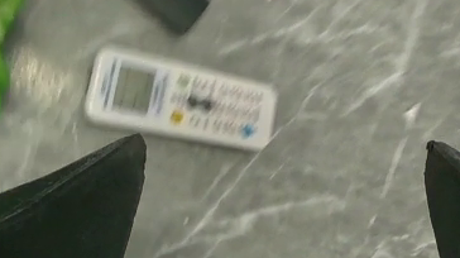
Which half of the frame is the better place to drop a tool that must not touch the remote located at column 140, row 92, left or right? right
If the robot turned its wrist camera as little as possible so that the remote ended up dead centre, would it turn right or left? left
